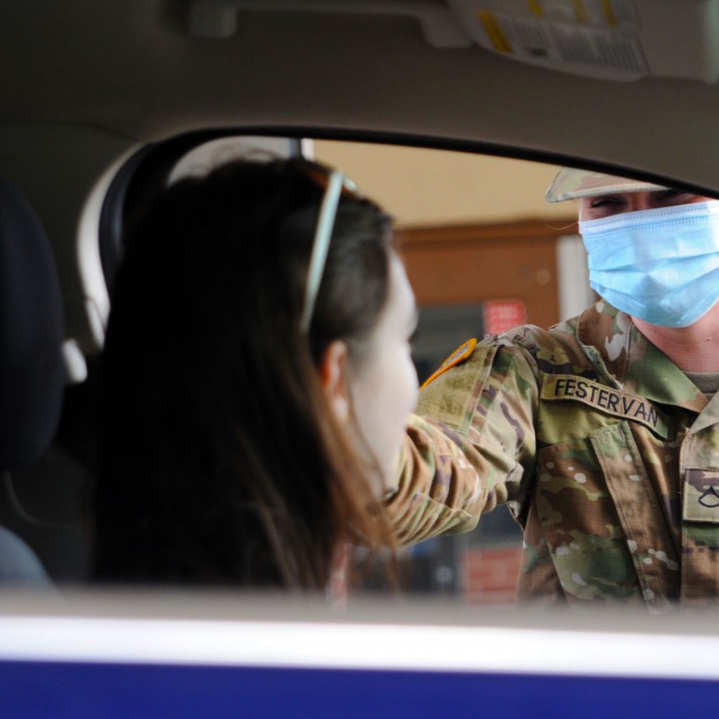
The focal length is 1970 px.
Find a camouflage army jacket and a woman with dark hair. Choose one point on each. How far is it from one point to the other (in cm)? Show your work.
Camouflage army jacket: pixel (708, 471), depth ~ 203.3 cm
Woman with dark hair: pixel (257, 387), depth ~ 154.7 cm
Offset in the image plane ~ 39.0 cm
Depth offset = 203.3 - 154.7 = 48.6 cm
Distance = sqrt(offset in the image plane**2 + depth offset**2) = sqrt(39.0**2 + 48.6**2) = 62.3 cm
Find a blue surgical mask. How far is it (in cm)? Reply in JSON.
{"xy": [662, 261], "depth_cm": 193.8}
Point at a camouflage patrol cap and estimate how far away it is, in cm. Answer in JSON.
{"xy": [592, 185], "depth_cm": 178.8}
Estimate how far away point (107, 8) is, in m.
1.653
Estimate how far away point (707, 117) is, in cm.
167.5
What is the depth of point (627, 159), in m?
1.691
